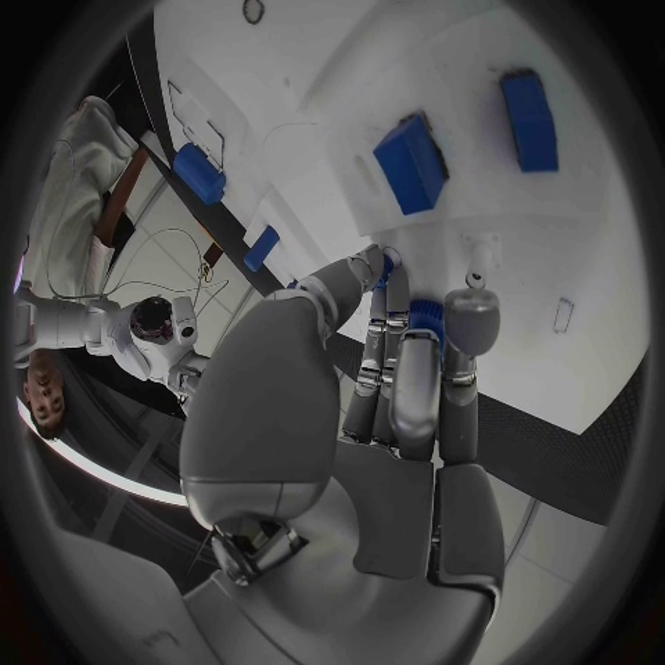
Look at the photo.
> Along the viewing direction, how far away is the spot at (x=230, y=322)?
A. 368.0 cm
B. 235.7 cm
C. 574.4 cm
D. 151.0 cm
D
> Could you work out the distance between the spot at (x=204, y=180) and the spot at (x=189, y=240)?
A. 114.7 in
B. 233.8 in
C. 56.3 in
C
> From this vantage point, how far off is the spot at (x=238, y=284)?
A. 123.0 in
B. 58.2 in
B
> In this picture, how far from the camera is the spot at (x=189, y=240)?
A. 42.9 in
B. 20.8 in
A
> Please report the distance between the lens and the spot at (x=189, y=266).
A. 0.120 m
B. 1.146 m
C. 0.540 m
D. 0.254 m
B
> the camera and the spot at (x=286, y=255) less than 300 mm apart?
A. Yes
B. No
A
